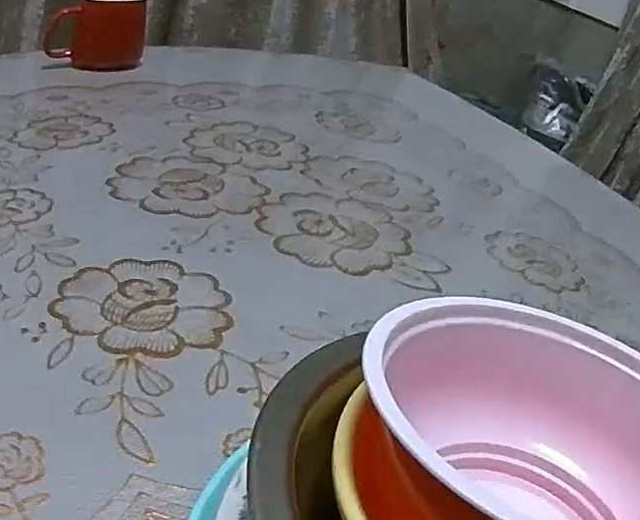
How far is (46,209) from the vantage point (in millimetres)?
361

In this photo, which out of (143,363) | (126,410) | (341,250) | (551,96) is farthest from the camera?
(551,96)

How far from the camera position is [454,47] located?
255.8cm

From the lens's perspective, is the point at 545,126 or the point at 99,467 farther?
the point at 545,126

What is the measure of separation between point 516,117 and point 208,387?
2791 mm

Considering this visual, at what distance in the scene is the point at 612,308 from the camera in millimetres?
415

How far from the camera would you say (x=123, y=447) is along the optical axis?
0.214 meters

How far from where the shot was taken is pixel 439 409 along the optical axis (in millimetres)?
176

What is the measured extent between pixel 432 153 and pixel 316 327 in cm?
36.0

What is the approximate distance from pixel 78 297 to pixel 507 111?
278.4 centimetres

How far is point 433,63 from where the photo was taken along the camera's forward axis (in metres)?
1.969

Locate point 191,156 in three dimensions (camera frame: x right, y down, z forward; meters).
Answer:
(-0.100, -0.084, 0.472)

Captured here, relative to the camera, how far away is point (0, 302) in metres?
0.275

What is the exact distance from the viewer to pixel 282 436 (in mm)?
135

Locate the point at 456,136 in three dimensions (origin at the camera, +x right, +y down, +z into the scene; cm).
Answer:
(15.4, -14.9, 69.9)

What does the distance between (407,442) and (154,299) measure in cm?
21.2

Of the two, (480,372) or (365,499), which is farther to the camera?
(480,372)

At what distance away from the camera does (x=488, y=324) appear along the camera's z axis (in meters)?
0.183

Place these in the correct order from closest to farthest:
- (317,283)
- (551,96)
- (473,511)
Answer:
(473,511) < (317,283) < (551,96)

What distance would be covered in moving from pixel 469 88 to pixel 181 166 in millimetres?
2492

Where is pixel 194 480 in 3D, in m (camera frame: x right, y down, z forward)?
(-0.047, 0.078, 0.208)

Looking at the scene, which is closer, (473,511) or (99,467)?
(473,511)

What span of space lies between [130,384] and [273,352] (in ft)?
0.229
